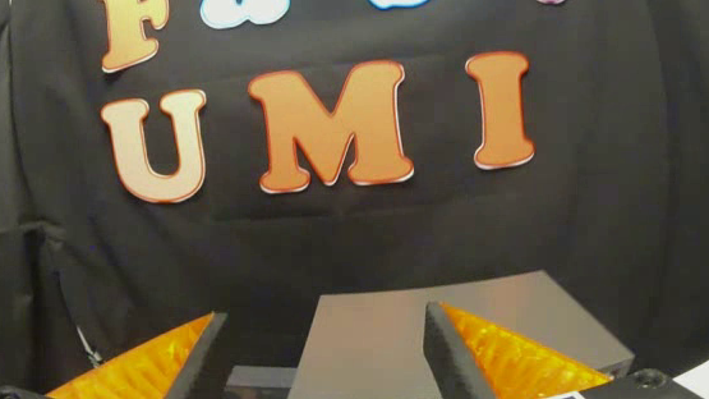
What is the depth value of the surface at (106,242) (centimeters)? 106.2 cm
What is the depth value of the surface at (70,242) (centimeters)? 100.5 cm
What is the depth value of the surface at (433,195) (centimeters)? 101.7 cm
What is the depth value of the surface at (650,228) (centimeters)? 102.1 cm
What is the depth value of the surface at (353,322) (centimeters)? 59.7 cm
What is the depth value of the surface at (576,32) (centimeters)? 93.7 cm
